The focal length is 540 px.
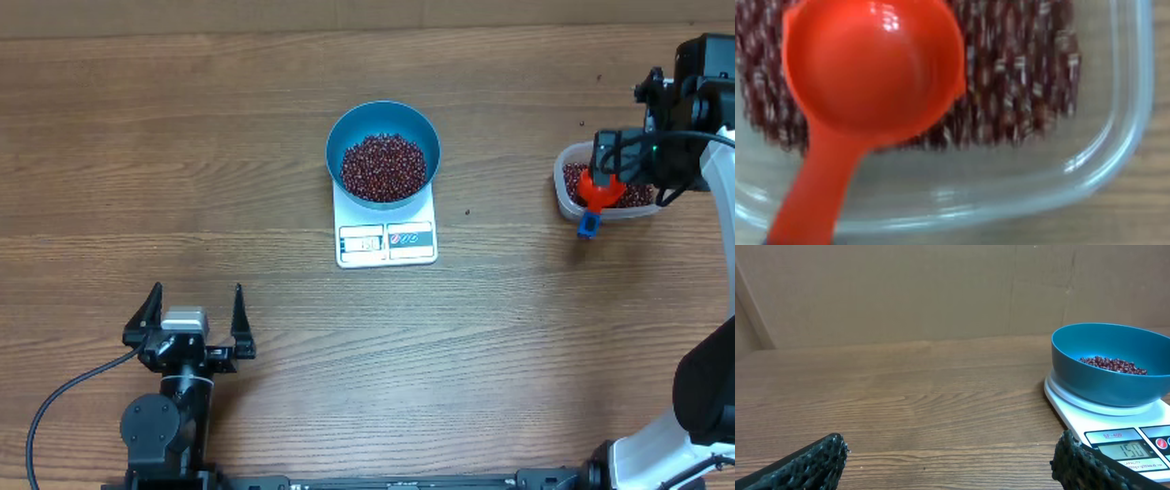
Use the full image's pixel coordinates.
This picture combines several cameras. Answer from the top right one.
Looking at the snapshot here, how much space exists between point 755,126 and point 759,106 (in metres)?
0.010

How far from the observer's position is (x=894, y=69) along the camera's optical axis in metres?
0.195

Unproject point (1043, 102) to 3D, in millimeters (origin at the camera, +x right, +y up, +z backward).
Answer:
(34, 8, -217)

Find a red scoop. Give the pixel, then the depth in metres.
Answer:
[871,66], 0.193 metres

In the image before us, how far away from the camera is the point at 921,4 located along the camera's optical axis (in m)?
0.196

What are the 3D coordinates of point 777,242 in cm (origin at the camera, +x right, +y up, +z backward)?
(-5.6, -3.8, -17.0)

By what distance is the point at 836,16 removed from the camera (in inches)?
7.55

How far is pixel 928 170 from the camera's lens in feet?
0.791

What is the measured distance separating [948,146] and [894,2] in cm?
6.5

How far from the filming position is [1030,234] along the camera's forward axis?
10.63 inches

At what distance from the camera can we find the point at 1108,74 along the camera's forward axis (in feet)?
0.673

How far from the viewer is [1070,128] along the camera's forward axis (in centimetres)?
22.2

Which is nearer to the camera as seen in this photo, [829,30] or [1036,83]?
[829,30]

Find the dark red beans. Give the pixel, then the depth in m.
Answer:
(1016, 8), 0.210 m

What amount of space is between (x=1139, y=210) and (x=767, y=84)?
0.182 metres

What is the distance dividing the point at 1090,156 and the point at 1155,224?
106mm

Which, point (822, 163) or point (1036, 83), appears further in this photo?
point (1036, 83)

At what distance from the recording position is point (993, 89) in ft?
0.715
